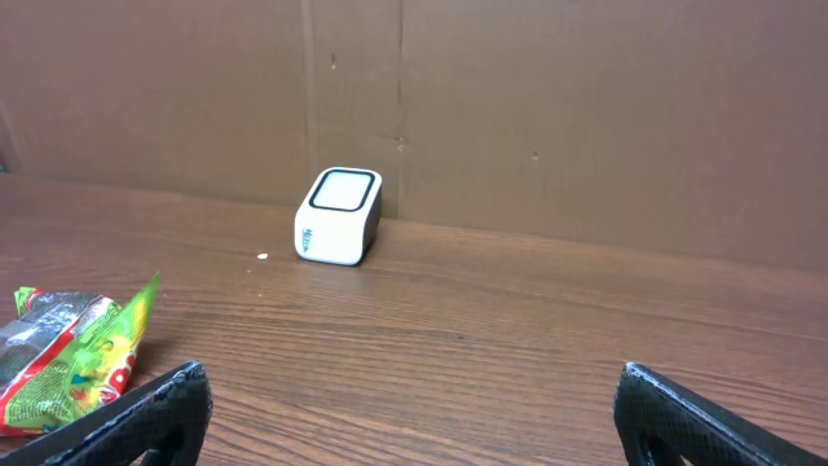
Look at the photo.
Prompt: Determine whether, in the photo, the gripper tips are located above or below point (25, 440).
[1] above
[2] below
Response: 1

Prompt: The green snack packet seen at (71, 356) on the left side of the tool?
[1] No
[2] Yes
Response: 2

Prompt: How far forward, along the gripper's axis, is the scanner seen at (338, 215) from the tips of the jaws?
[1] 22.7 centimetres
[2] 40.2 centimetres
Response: 2

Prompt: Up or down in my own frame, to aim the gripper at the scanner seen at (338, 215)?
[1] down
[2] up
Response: 1

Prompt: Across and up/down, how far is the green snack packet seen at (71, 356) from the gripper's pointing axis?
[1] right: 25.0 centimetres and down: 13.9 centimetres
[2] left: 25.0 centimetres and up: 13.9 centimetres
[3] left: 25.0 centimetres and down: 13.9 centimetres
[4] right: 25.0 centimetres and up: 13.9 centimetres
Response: 3

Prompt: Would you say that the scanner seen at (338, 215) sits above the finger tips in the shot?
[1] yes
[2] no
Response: 1

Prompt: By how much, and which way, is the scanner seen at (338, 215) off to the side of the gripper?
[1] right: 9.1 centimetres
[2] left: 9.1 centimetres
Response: 2

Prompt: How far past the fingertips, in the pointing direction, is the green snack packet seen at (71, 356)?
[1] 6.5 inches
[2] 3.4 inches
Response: 1

